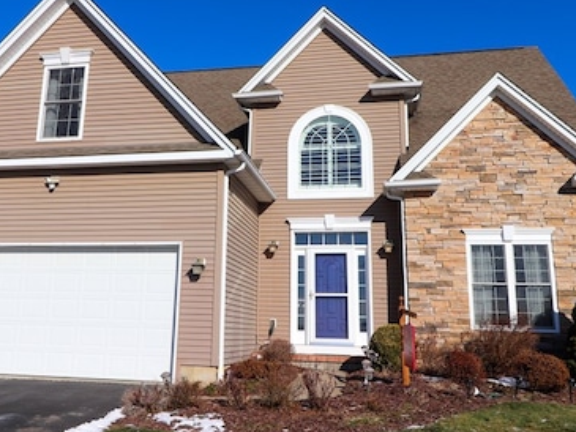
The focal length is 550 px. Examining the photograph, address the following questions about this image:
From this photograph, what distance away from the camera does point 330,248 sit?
500 inches

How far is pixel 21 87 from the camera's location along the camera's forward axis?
38.2 ft

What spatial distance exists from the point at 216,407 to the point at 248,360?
2.76 meters

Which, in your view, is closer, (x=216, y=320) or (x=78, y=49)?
(x=216, y=320)

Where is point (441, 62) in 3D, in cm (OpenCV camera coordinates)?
(473, -477, 1694)

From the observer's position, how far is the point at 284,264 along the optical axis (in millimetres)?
12730

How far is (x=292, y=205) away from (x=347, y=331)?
10.3 feet

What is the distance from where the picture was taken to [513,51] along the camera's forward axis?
55.8 feet

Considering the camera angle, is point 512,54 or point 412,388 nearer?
point 412,388

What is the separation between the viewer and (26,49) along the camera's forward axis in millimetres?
11776

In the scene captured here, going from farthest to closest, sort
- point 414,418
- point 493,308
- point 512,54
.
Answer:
point 512,54, point 493,308, point 414,418

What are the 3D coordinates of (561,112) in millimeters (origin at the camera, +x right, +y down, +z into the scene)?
(6798, -2587, 13762)

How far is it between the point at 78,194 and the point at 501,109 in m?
9.10

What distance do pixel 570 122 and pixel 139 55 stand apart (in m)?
10.1

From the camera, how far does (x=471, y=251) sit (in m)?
11.7

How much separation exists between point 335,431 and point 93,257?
19.3ft

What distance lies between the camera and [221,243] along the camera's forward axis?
9.97 m

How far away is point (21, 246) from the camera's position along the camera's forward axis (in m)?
10.7

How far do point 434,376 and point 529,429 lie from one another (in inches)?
133

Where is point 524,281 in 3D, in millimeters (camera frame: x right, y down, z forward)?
(4852, 1335, 11421)

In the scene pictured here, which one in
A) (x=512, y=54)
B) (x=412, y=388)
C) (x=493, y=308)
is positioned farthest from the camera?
(x=512, y=54)

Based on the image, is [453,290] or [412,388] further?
[453,290]

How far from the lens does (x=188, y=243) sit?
1004 centimetres
